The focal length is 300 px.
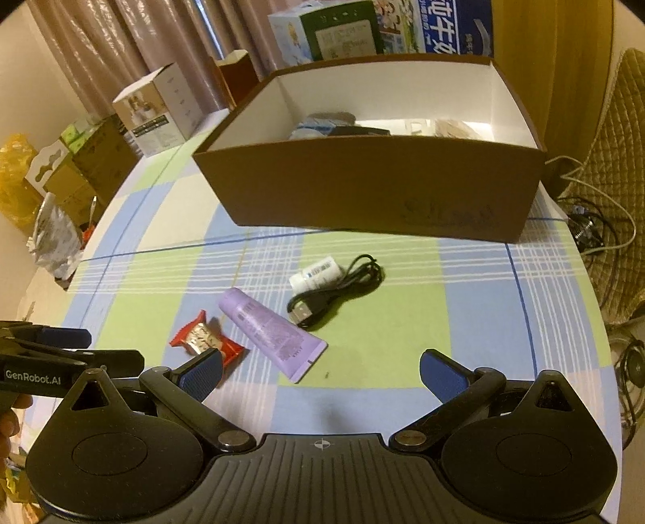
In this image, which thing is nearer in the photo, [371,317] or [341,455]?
[341,455]

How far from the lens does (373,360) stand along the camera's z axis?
9.61 inches

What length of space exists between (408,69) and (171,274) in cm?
43.8

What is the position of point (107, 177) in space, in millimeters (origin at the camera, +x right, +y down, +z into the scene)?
(-950, -452, 1037)

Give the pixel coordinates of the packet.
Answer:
(205, 341)

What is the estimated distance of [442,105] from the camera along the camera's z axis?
1.234 feet

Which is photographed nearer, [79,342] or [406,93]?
[79,342]

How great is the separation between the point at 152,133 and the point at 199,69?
97.2 cm

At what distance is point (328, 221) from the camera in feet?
1.069

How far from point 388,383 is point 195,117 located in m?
0.724

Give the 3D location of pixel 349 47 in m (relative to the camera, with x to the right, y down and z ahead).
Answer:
(0.044, -0.371, 0.377)

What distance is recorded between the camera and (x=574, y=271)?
228mm

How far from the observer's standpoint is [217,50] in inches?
42.78

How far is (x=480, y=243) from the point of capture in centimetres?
27.8

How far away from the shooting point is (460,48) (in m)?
0.334

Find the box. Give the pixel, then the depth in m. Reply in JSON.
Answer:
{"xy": [371, 189], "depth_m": 0.267}

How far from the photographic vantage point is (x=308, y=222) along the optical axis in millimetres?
337

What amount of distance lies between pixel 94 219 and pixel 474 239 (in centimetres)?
136.7

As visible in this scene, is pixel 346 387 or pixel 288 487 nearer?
pixel 288 487
